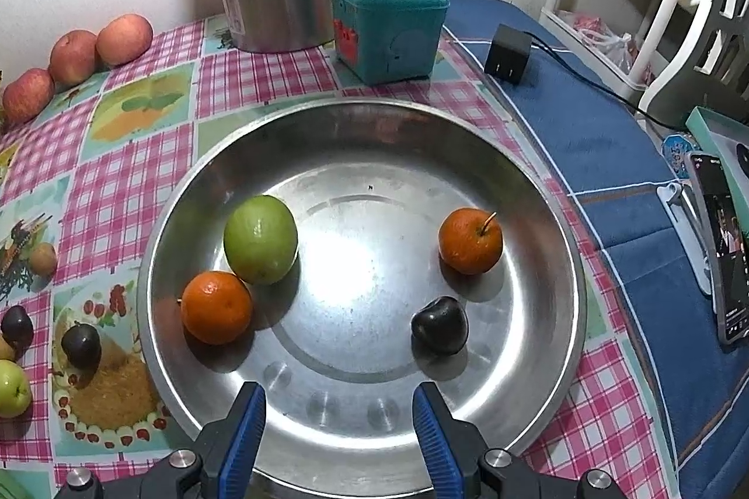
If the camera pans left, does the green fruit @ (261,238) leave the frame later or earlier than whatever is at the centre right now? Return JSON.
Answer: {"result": "later"}
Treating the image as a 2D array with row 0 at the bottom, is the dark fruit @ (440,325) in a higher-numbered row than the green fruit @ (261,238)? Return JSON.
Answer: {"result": "no"}
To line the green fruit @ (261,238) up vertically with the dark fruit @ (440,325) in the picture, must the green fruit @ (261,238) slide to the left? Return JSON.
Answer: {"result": "no"}
